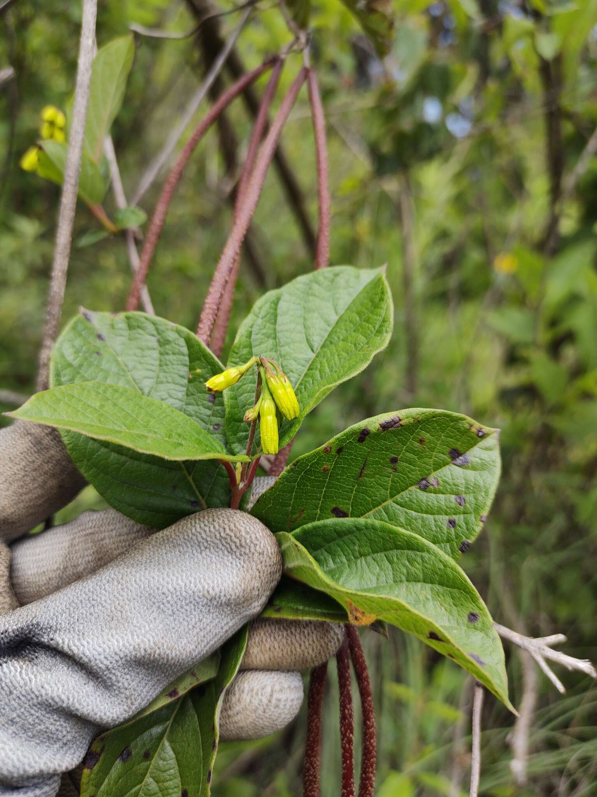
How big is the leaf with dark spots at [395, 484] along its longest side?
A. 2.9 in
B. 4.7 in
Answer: A
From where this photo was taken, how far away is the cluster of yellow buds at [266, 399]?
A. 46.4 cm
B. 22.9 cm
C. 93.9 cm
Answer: B
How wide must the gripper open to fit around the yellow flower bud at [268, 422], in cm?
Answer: 0.5 cm
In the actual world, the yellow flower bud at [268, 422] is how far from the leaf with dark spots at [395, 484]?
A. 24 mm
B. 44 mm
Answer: B
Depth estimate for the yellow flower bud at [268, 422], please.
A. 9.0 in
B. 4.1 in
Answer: A
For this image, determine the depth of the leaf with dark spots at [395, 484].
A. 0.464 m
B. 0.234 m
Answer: B
